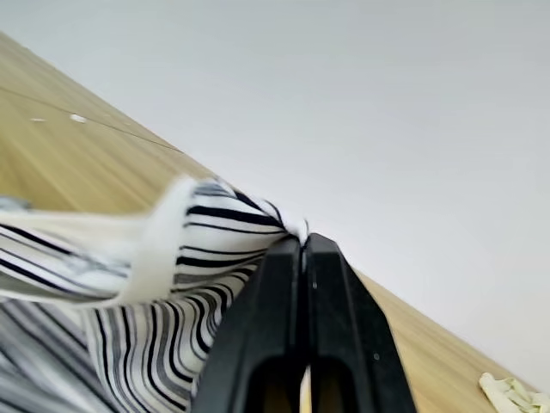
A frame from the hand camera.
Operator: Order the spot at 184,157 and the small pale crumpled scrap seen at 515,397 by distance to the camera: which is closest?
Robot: The small pale crumpled scrap seen at 515,397.
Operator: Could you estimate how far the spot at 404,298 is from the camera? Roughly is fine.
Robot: 60 cm.
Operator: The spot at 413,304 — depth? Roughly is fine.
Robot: 59 cm.
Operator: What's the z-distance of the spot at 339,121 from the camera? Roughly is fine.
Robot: 60 cm.
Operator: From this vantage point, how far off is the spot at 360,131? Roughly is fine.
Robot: 59 cm.
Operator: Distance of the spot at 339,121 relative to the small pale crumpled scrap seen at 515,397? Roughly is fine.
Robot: 65 cm.
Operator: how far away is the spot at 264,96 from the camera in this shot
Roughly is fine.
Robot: 66 cm.
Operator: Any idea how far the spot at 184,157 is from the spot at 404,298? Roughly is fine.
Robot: 67 cm.
